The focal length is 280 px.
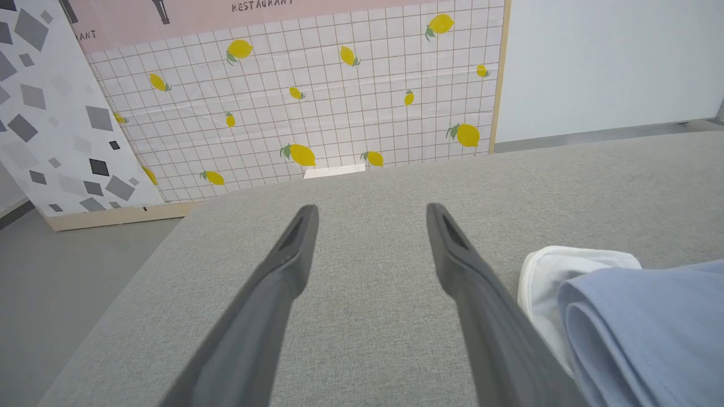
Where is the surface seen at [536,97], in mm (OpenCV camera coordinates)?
(692, -378, 1069)

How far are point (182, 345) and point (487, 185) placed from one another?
1.282 ft

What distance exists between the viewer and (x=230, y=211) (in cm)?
42.6

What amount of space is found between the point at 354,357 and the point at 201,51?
905 mm

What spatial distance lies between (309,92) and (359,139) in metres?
0.221

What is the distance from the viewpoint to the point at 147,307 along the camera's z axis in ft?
0.946

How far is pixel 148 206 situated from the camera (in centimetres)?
104.2

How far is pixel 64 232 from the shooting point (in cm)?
110.3

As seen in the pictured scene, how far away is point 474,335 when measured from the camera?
6.5 cm

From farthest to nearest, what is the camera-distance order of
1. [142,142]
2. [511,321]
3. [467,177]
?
[142,142] > [467,177] > [511,321]

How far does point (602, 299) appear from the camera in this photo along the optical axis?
0.541 ft

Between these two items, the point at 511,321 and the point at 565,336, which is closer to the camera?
the point at 511,321

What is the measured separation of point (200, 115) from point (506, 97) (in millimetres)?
1103

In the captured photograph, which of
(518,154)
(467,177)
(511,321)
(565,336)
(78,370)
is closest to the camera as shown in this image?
(511,321)

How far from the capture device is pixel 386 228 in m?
0.326

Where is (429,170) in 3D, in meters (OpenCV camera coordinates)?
(0.111, -0.037, 0.447)

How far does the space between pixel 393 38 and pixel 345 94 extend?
0.695 ft

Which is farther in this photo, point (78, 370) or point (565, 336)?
point (78, 370)

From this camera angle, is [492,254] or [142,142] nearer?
[492,254]

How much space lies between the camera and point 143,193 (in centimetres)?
100.9

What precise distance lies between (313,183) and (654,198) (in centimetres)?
45.3

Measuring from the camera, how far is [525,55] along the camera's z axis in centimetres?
98.7

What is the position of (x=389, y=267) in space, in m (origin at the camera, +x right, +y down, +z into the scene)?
(0.029, 0.074, 0.276)
